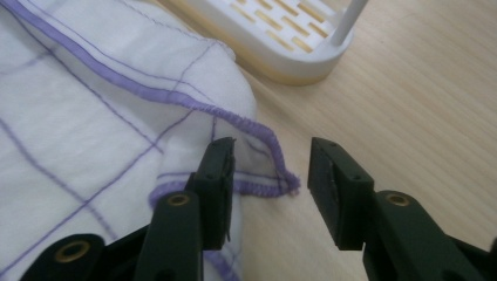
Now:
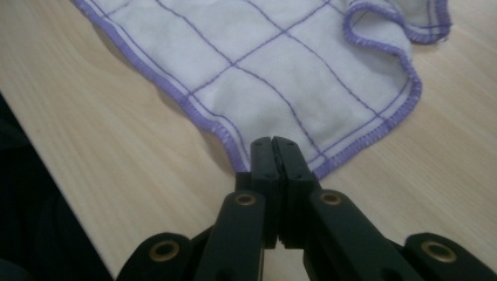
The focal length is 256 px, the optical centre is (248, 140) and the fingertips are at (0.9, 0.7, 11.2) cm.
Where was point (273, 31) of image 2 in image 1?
[71, 204]
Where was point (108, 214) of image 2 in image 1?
out of view
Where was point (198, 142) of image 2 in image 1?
out of view
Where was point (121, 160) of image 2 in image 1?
out of view
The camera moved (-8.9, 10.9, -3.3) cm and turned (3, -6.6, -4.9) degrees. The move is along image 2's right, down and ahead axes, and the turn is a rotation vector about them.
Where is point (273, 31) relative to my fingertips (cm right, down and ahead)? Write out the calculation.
Match in image 1: (71, 204)
Lens distortion: small
Corrected for the turn = (71, 204) rotated by (-3, 6.6, 4.9) degrees = (105, 200)
Disparity in y = 200 - 31 = 169 px
Pixels from centre = 200 - 140 = 60 px
Depth = (focal length * move down - pixels from centre * move ahead) / disparity = (256 * 10.9 - 60 * (-3.3)) / 169 = (2790.4 - (-198)) / 169 = 2988.4 / 169 = 17.7 cm
Right of the camera = (x - centre x) * depth / focal length = (273 - 248) * 17.7 / 256 = 1.7 cm
Down from the camera = (y - centre y) * depth / focal length = (31 - 140) * 17.7 / 256 = -7.5 cm
Offset = (right, down, depth) - fingertips = (1.7, -7.5, 17.7) - (0.9, 0.7, 11.2) = (0.8, -8.2, 6.5) cm
Would the fingertips close on that exact spot? no
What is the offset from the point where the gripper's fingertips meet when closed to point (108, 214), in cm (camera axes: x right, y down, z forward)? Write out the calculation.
Match in image 1: out of view, so can't triangulate
Depth ≈ 12.7 cm
Right of the camera = (x - centre x) * depth / focal length = (108 - 248) * 12.7 / 256 = -6.9 cm
Down from the camera = (y - centre y) * depth / focal length = (214 - 140) * 12.7 / 256 = 3.7 cm
Offset = (right, down, depth) - fingertips = (-6.9, 3.7, 12.7) - (0.9, 0.7, 11.2) = (-7.8, 3.0, 1.5) cm
Would the fingertips close on that exact spot? no
